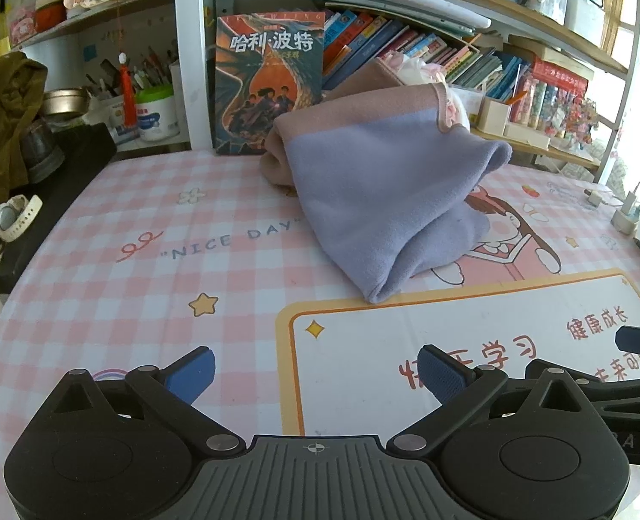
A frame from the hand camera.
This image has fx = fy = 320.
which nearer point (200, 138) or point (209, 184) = Point (209, 184)
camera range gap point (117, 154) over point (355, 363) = 28 cm
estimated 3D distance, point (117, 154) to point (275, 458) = 63 cm
